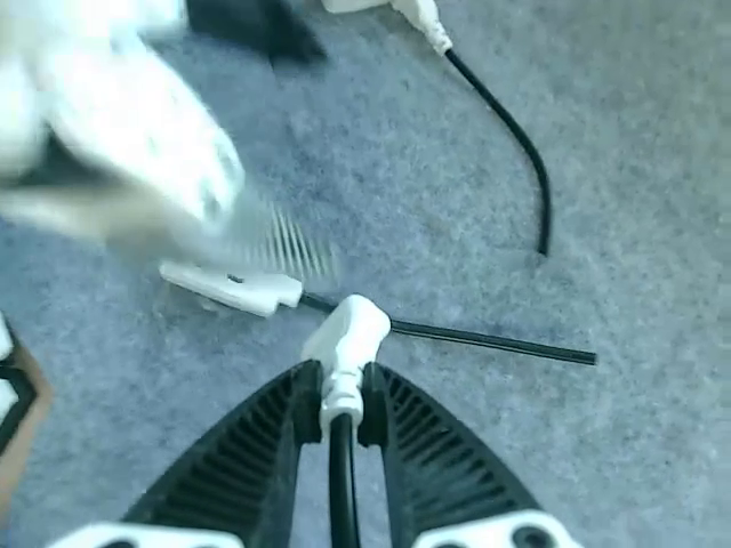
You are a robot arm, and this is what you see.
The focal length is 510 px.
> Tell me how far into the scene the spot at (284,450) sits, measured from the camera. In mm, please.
approx. 96 millimeters
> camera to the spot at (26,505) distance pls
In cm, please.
approx. 19.7 centimeters
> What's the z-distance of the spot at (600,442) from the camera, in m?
approx. 0.232 meters
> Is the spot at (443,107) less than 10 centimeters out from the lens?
no
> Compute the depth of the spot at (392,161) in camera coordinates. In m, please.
approx. 0.248 meters
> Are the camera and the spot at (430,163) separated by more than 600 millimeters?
no
